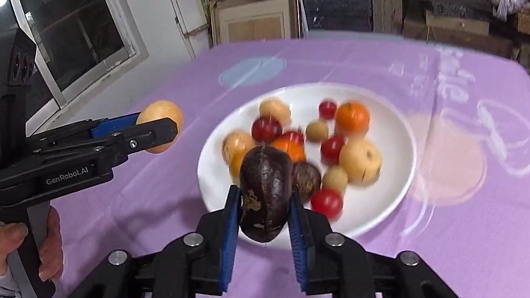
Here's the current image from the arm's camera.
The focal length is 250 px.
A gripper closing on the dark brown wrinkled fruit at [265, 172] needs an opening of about 0.8 inches.
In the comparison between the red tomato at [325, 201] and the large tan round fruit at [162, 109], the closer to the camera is the large tan round fruit.
